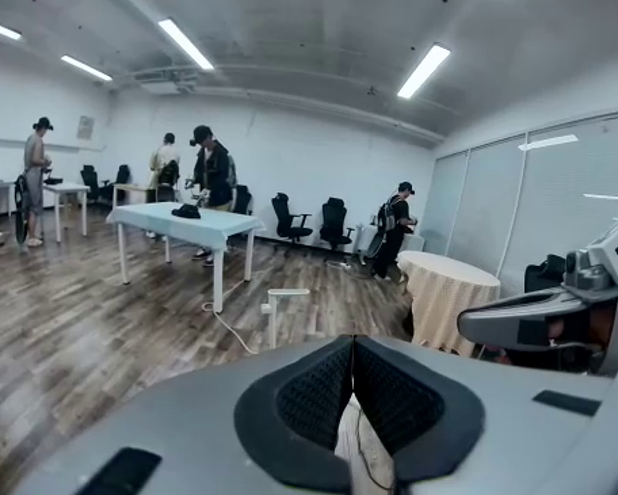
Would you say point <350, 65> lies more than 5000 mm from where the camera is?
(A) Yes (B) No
B

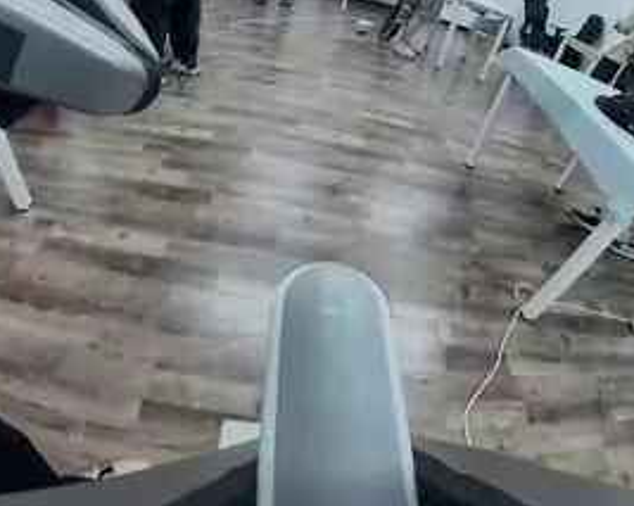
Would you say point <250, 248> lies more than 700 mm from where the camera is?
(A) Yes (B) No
A

